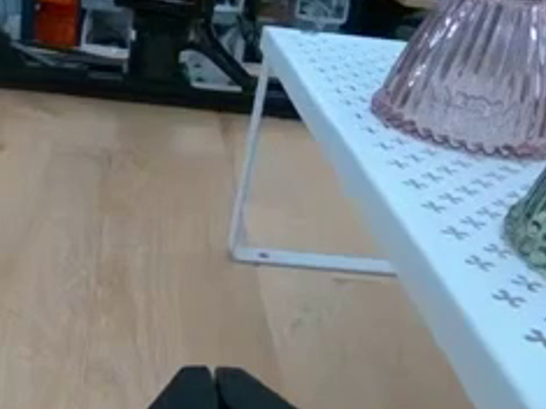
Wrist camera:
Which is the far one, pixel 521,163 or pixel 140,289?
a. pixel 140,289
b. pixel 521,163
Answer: a
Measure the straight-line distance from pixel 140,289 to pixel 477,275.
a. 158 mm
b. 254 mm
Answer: b
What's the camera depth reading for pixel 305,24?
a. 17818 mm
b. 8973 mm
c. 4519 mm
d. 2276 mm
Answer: d
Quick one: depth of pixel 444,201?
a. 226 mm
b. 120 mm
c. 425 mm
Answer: a
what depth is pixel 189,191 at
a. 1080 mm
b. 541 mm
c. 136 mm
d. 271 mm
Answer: b
